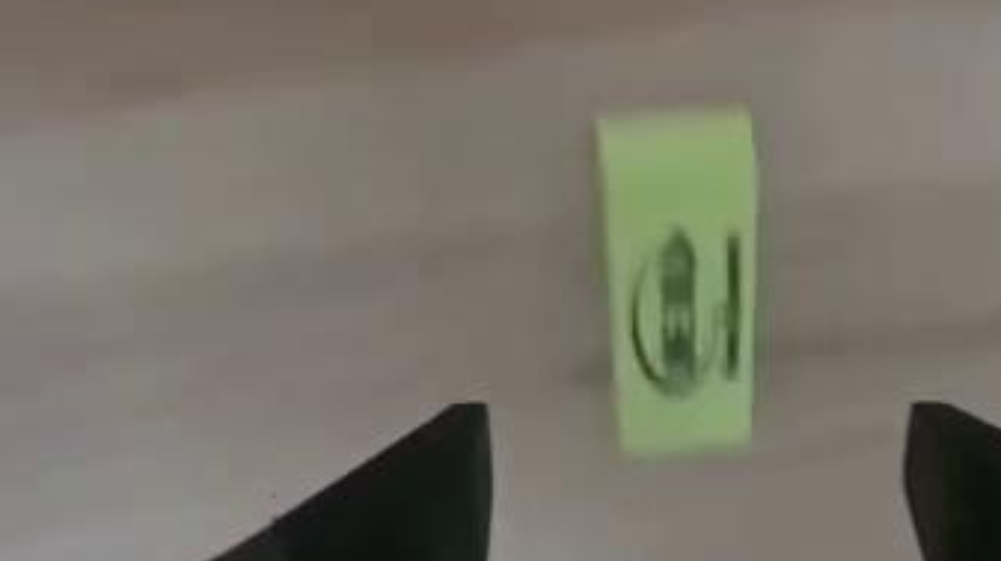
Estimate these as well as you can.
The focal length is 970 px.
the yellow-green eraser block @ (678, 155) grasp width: 2.0 cm.
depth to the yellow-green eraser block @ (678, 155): 12.5 cm.
